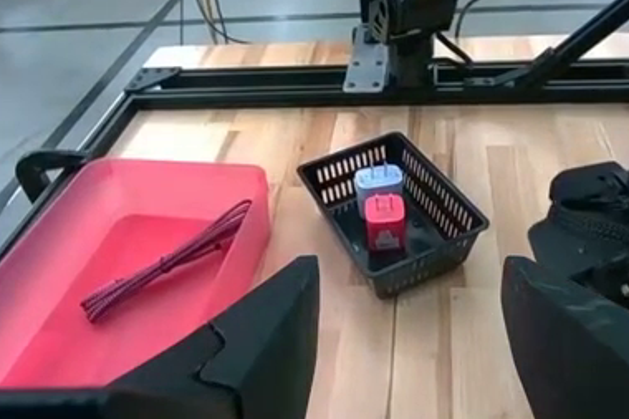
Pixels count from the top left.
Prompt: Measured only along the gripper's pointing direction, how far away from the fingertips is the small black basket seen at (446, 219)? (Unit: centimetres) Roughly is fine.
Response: 35cm

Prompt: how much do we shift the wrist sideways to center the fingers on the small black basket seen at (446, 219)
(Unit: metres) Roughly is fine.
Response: Right 0.06m

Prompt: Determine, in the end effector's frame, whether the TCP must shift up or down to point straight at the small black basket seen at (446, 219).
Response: Down

